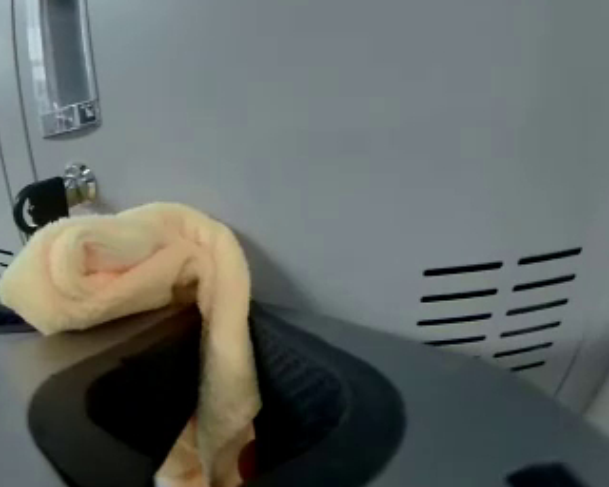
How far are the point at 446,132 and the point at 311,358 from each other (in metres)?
0.08

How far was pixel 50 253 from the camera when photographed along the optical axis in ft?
0.25

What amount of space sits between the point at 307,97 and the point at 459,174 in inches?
2.13

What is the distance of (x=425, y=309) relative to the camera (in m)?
0.11

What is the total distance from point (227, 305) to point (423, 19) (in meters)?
0.11

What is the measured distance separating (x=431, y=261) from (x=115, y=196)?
0.13 meters

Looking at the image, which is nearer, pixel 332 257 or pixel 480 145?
pixel 480 145

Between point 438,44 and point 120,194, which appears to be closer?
point 438,44

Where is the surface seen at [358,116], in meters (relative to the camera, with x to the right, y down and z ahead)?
(0.018, -0.037, 0.084)

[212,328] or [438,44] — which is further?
[212,328]

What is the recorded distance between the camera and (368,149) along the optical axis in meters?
0.09

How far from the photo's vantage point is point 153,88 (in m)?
0.08

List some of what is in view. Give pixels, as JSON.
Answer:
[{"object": "door vents", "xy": [495, 305]}]

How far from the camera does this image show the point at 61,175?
102 mm

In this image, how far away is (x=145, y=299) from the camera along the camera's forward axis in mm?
93

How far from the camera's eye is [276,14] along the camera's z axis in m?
0.07

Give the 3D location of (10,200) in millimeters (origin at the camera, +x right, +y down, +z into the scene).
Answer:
(-169, -14, 114)

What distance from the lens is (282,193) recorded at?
97mm
